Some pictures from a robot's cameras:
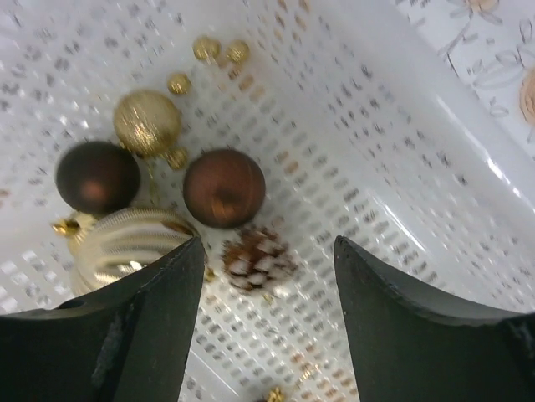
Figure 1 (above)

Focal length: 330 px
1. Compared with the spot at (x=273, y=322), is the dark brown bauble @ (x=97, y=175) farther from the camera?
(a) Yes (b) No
(b)
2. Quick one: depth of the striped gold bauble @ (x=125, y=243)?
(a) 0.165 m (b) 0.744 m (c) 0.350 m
(a)
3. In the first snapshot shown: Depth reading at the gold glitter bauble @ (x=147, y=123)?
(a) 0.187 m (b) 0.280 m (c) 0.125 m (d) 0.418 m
(a)
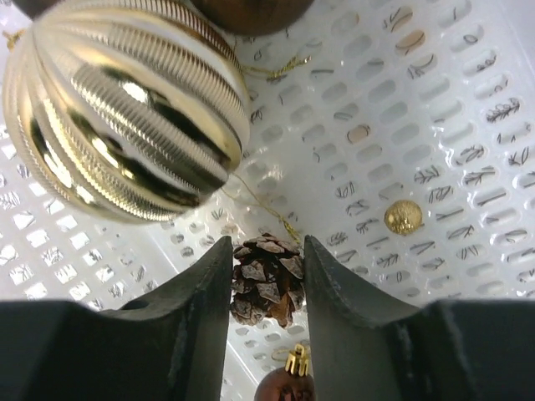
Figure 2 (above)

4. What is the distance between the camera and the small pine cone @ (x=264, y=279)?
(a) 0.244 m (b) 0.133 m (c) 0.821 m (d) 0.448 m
(b)
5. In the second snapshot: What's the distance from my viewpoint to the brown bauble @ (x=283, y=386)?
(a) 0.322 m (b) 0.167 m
(b)
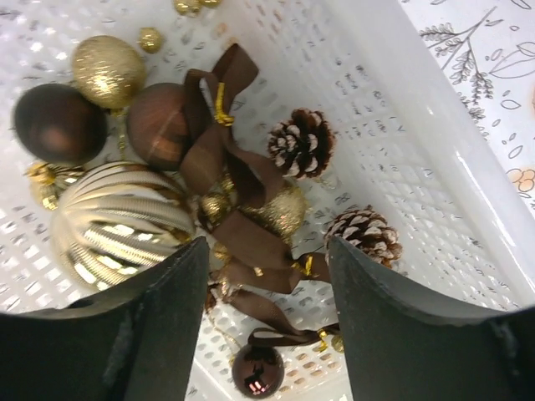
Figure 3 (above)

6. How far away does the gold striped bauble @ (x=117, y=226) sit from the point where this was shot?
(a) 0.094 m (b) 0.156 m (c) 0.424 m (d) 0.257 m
(b)
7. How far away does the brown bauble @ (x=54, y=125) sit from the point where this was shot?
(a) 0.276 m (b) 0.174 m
(b)
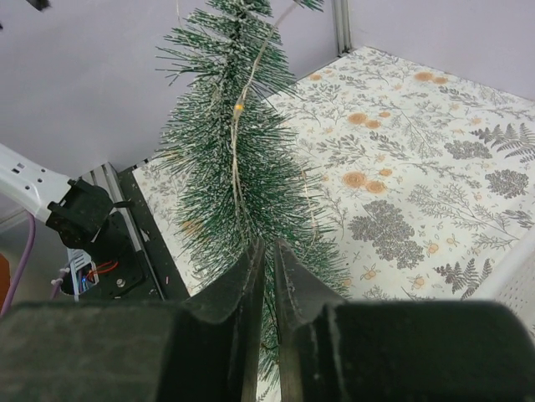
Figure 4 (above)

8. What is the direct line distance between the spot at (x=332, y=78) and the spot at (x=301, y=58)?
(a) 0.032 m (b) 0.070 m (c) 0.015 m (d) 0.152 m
(d)
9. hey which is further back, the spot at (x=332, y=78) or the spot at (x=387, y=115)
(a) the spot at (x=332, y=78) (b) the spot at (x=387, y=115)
(a)
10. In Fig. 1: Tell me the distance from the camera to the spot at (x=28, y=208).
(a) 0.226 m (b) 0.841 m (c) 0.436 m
(a)
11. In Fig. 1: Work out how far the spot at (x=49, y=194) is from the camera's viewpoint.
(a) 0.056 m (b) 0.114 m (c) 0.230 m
(c)
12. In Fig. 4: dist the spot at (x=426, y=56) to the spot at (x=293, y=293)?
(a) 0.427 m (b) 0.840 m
(b)
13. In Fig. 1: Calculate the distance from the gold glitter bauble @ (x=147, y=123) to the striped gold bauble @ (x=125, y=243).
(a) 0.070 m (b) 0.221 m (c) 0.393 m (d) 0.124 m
(a)
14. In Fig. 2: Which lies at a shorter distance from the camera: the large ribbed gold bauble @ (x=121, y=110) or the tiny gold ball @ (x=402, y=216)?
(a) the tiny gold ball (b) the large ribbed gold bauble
(b)
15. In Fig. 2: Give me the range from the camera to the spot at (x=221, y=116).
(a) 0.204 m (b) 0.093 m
(b)
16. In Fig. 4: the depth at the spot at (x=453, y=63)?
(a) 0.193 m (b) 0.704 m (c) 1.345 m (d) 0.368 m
(b)
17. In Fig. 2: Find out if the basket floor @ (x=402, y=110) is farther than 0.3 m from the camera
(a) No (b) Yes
(a)
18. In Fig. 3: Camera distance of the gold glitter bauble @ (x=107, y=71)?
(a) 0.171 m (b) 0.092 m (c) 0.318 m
(a)
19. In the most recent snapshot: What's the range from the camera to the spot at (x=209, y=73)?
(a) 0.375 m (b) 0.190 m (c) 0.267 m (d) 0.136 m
(b)
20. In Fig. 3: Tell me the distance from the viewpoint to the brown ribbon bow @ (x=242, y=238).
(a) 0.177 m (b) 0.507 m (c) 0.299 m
(a)
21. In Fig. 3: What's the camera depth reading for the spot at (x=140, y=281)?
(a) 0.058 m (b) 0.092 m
(b)
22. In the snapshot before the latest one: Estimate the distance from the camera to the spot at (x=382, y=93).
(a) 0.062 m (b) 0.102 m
(b)
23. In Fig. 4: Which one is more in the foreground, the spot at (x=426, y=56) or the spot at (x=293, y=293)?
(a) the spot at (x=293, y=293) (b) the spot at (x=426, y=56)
(a)
